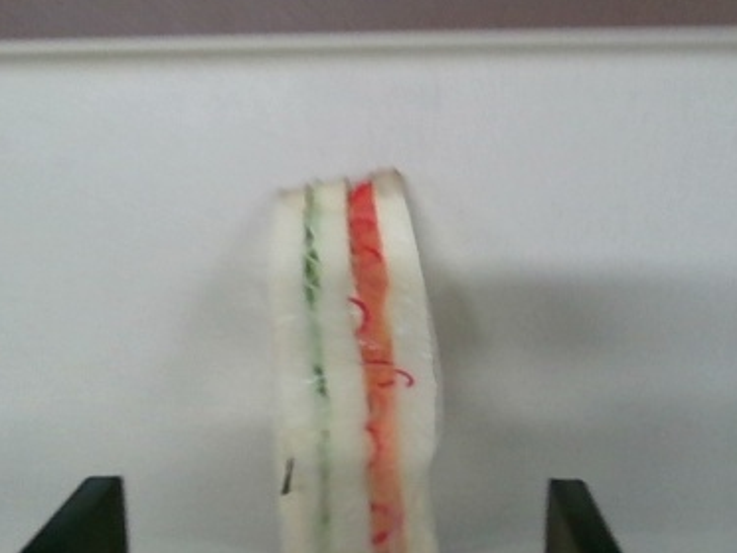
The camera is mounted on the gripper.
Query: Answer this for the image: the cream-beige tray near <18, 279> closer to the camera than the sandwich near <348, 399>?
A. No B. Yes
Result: A. No
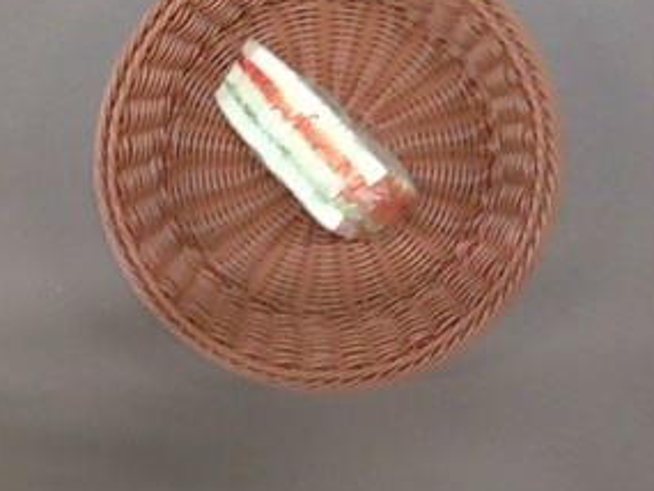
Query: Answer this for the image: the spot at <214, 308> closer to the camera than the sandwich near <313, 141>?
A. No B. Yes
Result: A. No
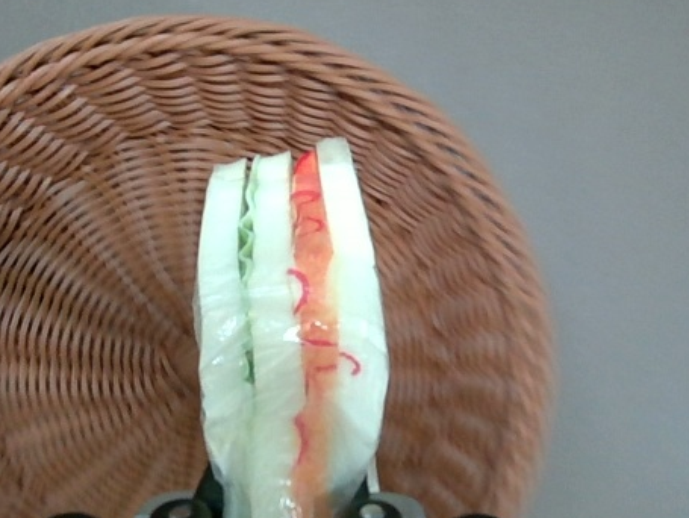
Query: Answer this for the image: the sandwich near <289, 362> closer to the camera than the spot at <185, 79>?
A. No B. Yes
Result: B. Yes
